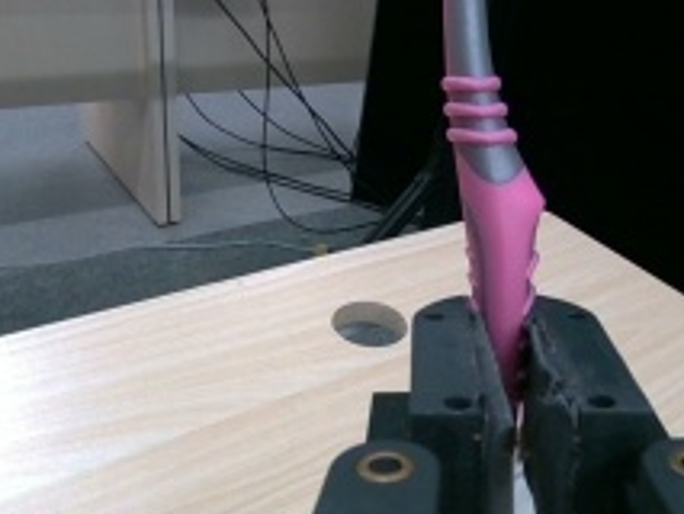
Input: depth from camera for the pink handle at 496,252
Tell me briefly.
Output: That's 0.096m.
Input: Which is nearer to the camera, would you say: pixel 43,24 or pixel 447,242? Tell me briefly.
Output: Pixel 447,242 is nearer.
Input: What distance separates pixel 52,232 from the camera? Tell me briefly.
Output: Pixel 52,232 sits about 1.655m away.
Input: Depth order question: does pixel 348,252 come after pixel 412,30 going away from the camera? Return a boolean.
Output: False
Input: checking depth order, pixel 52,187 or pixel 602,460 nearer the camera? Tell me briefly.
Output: I'd say pixel 602,460.
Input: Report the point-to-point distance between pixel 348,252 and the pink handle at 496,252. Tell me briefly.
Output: They're about 0.438m apart.
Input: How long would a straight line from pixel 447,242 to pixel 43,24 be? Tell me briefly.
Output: I get 1.120m.
